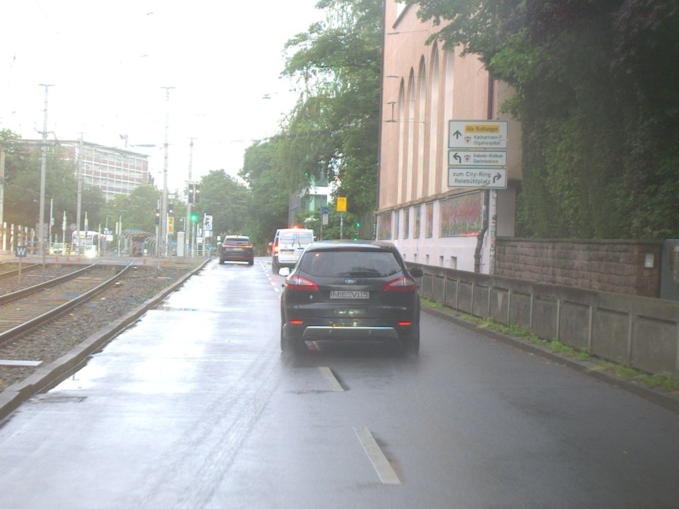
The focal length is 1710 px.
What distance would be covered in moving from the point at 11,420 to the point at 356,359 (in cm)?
812

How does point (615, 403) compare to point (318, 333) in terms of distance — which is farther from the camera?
point (318, 333)

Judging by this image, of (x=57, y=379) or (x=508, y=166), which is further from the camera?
(x=508, y=166)

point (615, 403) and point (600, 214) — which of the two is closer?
point (615, 403)

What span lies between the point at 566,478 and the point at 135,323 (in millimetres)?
16705

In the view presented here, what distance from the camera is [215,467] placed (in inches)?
441

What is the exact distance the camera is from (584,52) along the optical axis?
32.5 metres

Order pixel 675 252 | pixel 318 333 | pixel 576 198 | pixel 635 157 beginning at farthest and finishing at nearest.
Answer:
pixel 576 198, pixel 635 157, pixel 675 252, pixel 318 333

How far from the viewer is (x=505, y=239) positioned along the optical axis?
143 feet

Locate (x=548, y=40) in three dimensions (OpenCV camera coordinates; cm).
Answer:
(359, -367, 2954)

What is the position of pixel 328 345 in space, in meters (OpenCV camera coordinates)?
(-0.15, 1.22, 23.23)

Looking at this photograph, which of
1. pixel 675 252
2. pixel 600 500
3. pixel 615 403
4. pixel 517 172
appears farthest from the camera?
pixel 517 172

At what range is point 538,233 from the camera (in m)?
43.2

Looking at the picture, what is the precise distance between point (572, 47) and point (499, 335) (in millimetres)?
9011

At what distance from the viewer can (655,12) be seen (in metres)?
25.1

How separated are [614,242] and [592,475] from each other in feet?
62.2

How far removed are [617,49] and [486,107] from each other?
2023 cm

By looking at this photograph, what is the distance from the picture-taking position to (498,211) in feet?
148

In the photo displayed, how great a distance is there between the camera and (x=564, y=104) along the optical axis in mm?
36285

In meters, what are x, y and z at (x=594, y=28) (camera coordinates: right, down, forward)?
(4.42, -3.89, 29.73)

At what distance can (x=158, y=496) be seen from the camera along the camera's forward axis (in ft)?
32.4

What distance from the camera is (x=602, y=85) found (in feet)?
105

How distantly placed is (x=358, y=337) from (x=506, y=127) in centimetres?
1996
